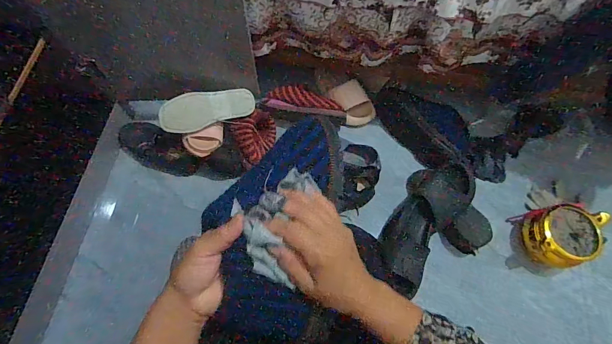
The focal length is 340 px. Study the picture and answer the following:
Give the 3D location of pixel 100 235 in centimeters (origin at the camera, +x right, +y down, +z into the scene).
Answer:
(-52.0, 16.2, 86.6)

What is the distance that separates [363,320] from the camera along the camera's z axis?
336mm

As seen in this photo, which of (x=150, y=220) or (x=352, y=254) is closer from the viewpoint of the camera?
(x=352, y=254)

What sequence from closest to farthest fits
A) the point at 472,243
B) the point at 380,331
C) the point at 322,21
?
the point at 380,331, the point at 322,21, the point at 472,243

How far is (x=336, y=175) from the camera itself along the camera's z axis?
0.90m

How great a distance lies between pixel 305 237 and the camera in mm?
335

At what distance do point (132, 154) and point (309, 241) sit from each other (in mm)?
745

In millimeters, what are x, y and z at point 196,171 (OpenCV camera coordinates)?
(-285, -2, 892)

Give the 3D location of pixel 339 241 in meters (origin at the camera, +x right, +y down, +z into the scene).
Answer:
(0.033, 0.069, 0.341)

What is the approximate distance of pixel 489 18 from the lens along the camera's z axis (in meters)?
0.66

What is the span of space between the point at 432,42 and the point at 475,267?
1.805ft

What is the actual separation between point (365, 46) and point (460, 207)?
0.46m

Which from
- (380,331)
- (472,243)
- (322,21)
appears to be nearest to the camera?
(380,331)

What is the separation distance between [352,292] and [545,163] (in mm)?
849

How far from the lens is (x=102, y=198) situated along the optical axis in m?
0.89

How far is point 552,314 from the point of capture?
2.700 ft

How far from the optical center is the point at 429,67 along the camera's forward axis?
0.79 metres

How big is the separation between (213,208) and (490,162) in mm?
810

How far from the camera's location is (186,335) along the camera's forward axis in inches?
13.71

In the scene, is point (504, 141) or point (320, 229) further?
point (504, 141)

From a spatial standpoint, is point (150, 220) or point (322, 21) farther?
point (150, 220)

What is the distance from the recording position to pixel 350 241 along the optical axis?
1.146 ft

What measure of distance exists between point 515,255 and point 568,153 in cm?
31.6
